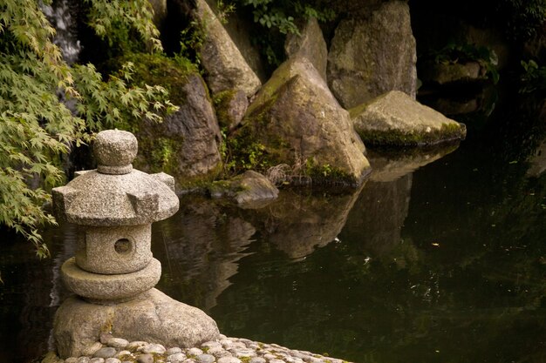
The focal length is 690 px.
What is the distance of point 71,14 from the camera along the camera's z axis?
10.7m

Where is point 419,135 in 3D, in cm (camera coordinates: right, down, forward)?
(320, -101, 1498)

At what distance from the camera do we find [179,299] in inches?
285

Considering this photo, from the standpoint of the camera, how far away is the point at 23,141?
600cm

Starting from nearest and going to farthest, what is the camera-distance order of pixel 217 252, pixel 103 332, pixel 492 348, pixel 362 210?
pixel 103 332, pixel 492 348, pixel 217 252, pixel 362 210

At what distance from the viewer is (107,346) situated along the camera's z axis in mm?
5145

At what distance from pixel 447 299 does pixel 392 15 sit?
1125 centimetres

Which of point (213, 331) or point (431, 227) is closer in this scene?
point (213, 331)

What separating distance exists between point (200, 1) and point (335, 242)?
17.1 ft

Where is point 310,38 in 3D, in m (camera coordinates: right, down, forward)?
(0.89, -3.34, 15.99)

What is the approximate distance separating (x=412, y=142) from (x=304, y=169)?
160 inches

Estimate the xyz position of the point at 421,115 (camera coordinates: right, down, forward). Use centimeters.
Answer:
(331, -147, 1523)

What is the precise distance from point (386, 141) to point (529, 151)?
3.09 meters

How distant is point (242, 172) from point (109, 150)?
6585 mm

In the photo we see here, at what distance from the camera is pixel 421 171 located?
1301cm

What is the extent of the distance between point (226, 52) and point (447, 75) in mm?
12475

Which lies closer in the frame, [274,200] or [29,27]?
[29,27]

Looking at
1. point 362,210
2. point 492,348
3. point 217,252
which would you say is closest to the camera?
point 492,348

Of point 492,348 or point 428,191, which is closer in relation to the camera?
point 492,348

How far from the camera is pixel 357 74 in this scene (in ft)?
56.2

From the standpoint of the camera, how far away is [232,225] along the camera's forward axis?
31.4ft

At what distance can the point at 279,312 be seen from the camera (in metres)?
7.00

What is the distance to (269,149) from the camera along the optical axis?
11.9 metres
